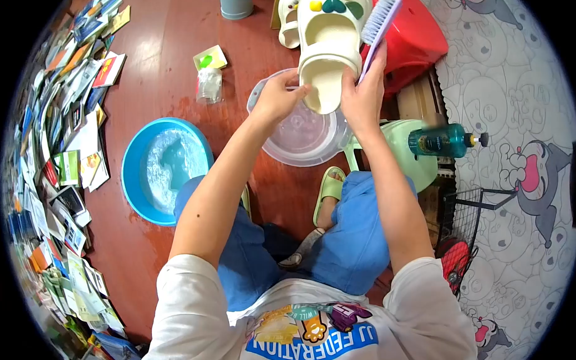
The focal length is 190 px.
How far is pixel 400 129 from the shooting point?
19.53 inches

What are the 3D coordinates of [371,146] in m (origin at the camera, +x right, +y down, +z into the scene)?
(0.126, -0.052, 0.269)

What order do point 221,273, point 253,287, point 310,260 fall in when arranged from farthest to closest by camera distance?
point 310,260
point 253,287
point 221,273

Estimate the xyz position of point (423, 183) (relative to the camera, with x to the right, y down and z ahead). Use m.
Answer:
(0.458, 0.011, 0.535)

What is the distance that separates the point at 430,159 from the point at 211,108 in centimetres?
84.8

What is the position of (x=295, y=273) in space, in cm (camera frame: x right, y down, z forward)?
(2.0, 25.7, 48.8)

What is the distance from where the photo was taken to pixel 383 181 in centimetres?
27.3

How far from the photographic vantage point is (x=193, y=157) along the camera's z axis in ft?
2.037

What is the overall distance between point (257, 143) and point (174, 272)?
207 millimetres

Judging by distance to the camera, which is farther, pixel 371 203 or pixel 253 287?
pixel 253 287

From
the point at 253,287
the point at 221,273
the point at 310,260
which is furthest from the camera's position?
the point at 310,260

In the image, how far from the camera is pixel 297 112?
0.726 metres

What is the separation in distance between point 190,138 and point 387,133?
655 mm

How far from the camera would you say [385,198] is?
0.909 feet

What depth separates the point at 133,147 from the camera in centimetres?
51.7

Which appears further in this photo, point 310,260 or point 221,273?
point 310,260

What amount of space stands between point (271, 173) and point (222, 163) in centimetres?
49.8

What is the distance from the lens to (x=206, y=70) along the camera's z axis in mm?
580

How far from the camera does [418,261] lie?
0.702 feet

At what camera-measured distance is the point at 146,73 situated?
0.621 m

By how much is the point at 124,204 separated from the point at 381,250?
40.73 inches

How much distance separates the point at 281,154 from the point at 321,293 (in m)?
0.439
